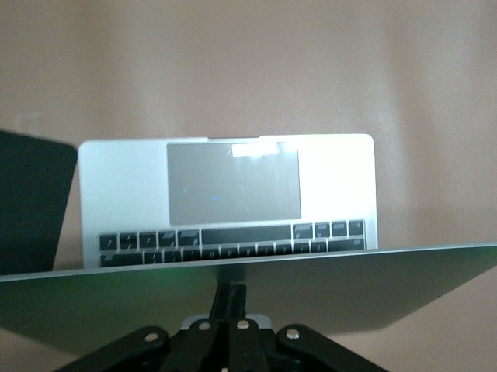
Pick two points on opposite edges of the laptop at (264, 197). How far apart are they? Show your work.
Actual size ≈ 30.1 cm
Edge pixels: (82, 204), (375, 193)
Size in pixels = √((375 - 82)² + (204 - 193)²) = 293 px
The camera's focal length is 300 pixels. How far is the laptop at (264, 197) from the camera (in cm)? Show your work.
Depth = focal length × actual size / size in pixels = 300 × 30.1 / 293 = 30.8 cm
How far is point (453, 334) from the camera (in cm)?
33.6
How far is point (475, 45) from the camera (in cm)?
34.8
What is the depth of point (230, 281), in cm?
16.2
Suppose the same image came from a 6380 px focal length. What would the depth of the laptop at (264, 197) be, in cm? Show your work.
Depth = focal length × actual size / size in pixels = 6380 × 30.1 / 293 = 655.4 cm
